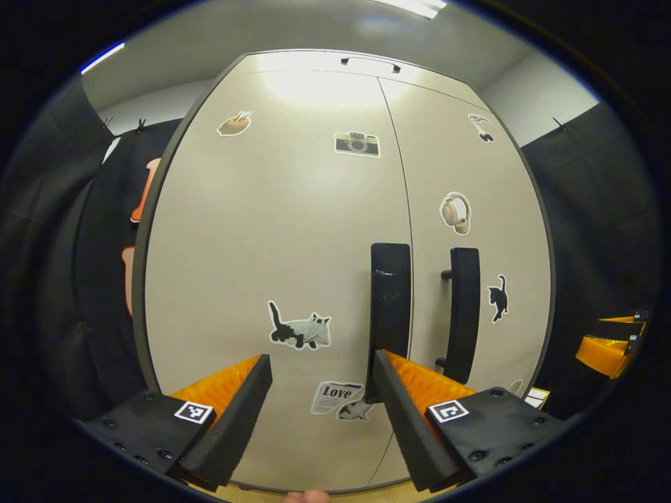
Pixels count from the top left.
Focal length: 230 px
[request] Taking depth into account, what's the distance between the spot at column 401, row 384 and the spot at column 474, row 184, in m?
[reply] A string stretched from the spot at column 401, row 384 to the spot at column 474, row 184 would measure 0.328 metres.
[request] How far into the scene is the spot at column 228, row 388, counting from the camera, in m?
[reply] From where the picture was taken, the spot at column 228, row 388 is about 0.085 metres away.
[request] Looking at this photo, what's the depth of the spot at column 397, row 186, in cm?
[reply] The distance from the camera to the spot at column 397, row 186 is 26.6 centimetres.
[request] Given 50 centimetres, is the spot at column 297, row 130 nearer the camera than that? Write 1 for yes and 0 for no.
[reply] 1
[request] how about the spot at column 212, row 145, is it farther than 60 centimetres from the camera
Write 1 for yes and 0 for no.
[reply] 0
